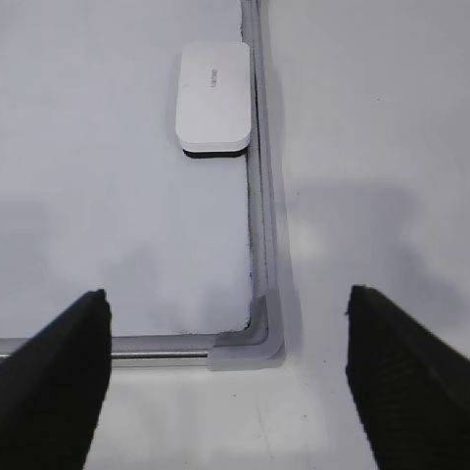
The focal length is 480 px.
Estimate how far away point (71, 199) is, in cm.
37.5
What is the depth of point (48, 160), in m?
0.400
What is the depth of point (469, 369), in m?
0.081
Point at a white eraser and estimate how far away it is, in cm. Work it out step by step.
Position in the image: (212, 124)
Edge pixels: (177, 99), (251, 99)
Apparent span = 251 - 177 = 74 px
Real span: about 6.0 cm
Depth = focal length * real span / apparent span = 480 * 6.0 / 74 = 38.9 cm
